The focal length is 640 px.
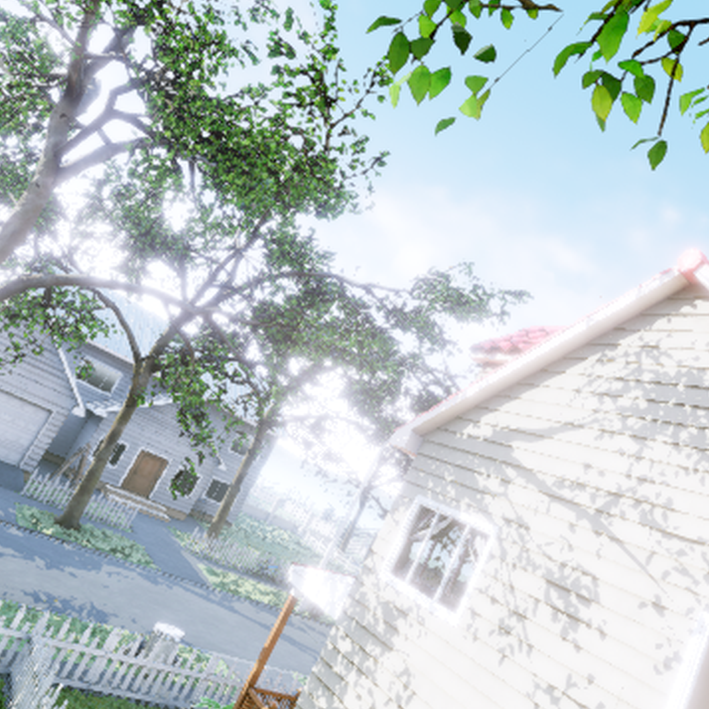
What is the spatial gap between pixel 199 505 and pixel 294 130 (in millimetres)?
30728

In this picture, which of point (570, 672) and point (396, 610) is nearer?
point (570, 672)

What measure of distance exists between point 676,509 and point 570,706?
93.1 inches

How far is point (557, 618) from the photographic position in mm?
6868

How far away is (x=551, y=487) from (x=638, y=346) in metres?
2.20

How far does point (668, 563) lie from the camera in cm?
613

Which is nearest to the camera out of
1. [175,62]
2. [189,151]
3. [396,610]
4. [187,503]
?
[396,610]

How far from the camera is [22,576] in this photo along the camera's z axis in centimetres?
1723

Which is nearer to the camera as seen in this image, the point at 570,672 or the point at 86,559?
the point at 570,672

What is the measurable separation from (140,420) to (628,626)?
30.8 m

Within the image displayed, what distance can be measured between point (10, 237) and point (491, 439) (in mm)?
9808

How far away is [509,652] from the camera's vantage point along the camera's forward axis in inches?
281

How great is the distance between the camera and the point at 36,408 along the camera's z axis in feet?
90.0

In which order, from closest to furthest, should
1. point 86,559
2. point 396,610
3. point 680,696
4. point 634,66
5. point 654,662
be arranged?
point 634,66, point 680,696, point 654,662, point 396,610, point 86,559

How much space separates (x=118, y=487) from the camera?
1325 inches

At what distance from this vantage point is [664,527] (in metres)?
6.36

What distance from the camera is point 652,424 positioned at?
7145 mm

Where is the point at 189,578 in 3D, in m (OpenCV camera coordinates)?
(-5.82, 8.37, 24.44)

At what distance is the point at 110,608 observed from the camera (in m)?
17.5

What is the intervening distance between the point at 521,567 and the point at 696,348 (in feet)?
11.4

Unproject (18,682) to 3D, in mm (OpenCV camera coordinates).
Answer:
(-5052, 5115, 10615)

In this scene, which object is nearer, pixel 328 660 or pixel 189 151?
pixel 328 660

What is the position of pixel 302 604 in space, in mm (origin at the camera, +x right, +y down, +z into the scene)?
(-1929, 10475, 26655)
